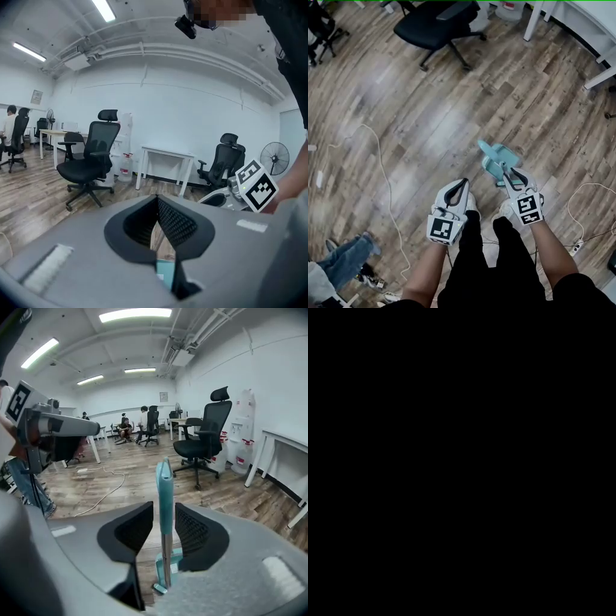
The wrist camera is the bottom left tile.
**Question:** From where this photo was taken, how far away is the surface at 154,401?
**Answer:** The depth is 425.7 centimeters.

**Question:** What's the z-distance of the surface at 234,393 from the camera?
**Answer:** It's about 95.5 centimeters away.

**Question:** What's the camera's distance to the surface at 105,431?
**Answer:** About 229.0 centimeters.

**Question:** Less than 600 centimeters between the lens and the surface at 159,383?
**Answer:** yep

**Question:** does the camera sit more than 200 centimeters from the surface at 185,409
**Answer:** yep

